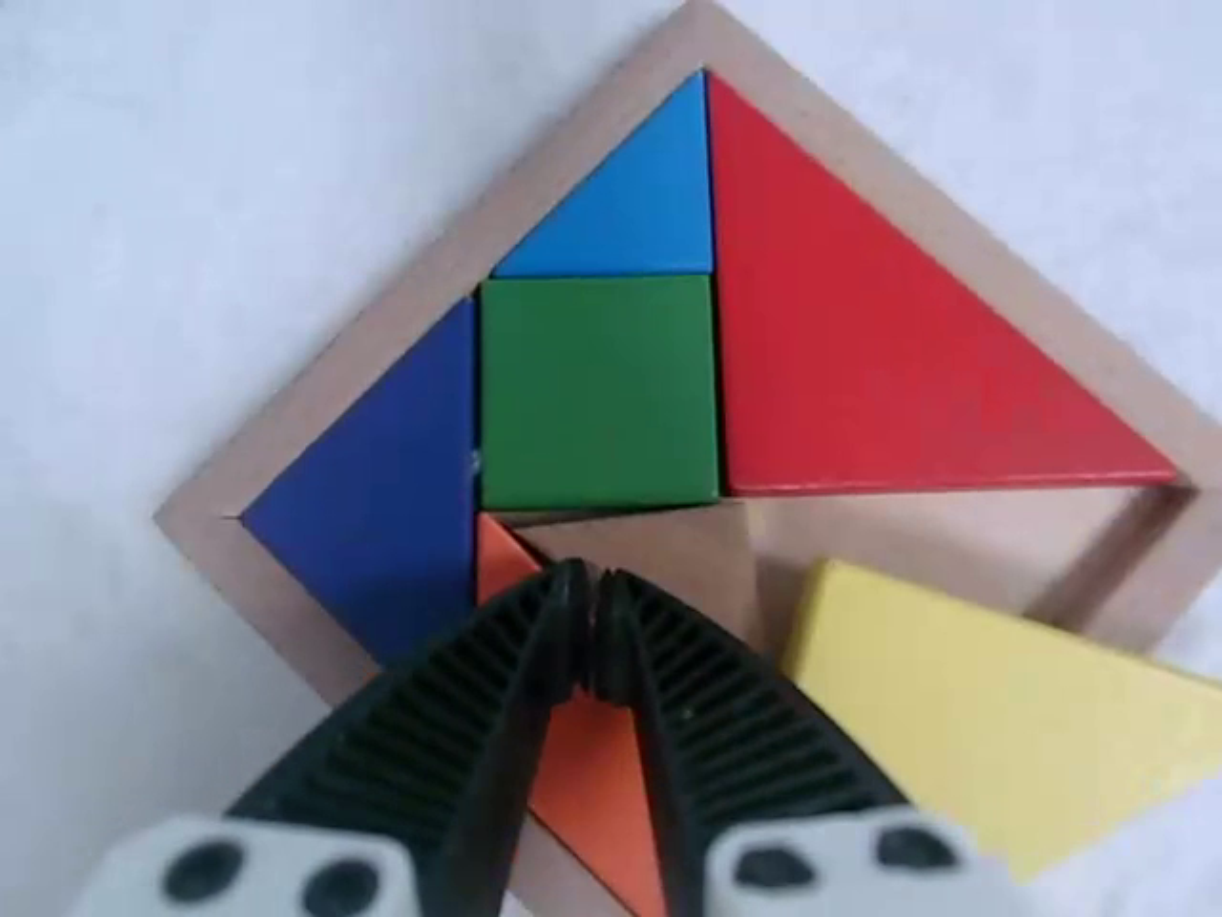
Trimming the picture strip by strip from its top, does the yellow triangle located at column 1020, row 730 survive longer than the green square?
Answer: Yes
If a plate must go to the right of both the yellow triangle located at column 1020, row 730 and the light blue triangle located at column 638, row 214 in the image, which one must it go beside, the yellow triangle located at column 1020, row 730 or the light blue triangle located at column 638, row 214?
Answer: The yellow triangle
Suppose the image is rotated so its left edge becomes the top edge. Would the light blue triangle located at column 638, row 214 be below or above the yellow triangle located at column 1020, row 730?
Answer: Above
